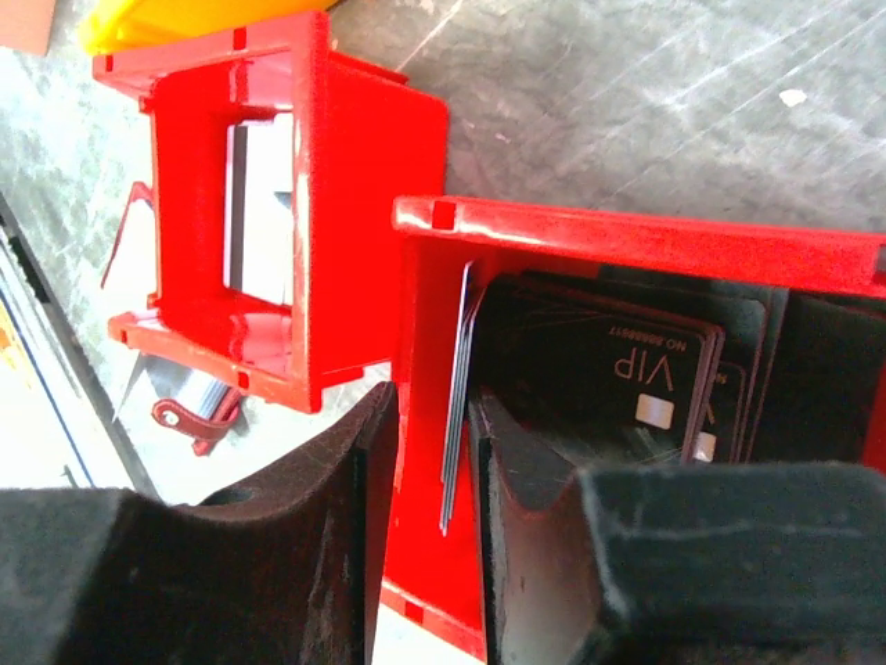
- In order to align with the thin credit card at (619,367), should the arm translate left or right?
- right
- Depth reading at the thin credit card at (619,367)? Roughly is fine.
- 16 centimeters
